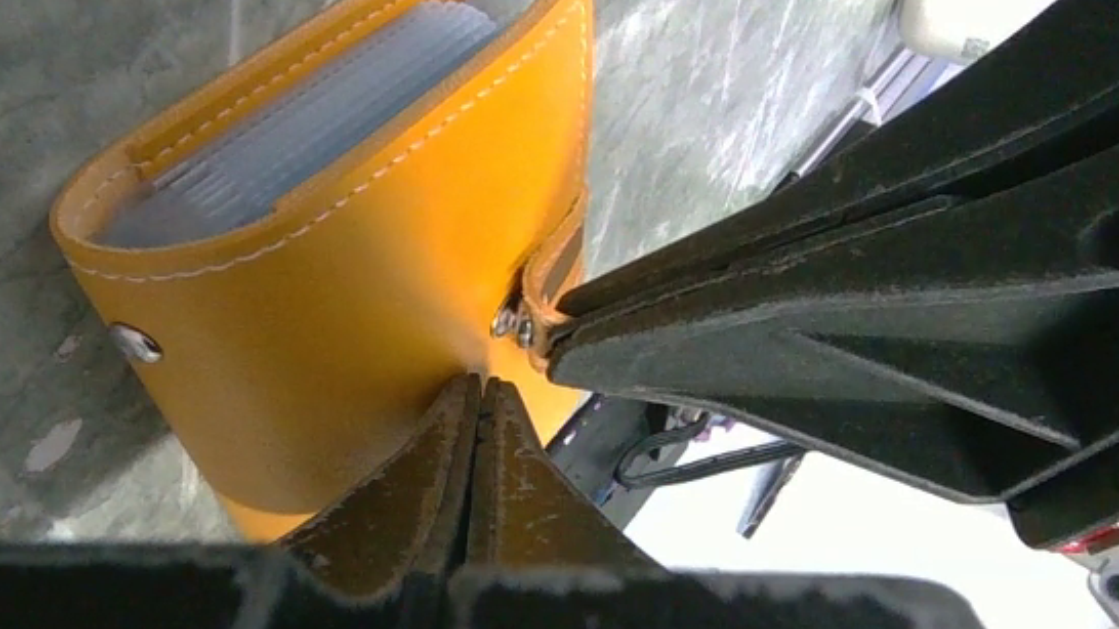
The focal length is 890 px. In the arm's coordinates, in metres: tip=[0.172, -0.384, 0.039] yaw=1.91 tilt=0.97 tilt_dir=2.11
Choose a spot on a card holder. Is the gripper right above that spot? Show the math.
Card holder: pixel (296, 310)
Spot straight below the gripper: (353, 322)
Gap right in the picture ≈ -0.030 m
Gap up in the picture ≈ 0.040 m
Picture right, in the arm's axes = (cos(yaw), sin(yaw)) = (cos(1.91), sin(1.91)) = (-0.333, 0.943)
Picture up, in the arm's axes = (-sin(yaw), cos(yaw)) = (-0.943, -0.333)
Move = gap right · picture right + gap up · picture up = -0.030 · (-0.333, 0.943) + 0.040 · (-0.943, -0.333) = (-0.028, -0.042) m
New position = tip + move = (0.172, -0.384) + (-0.028, -0.042) = (0.144, -0.426) m
Distance to move = √((-0.028)² + (-0.042)²) = 0.050 m
Lined up (within 0.02 m)? 0.050 ≥ 0.02, so no
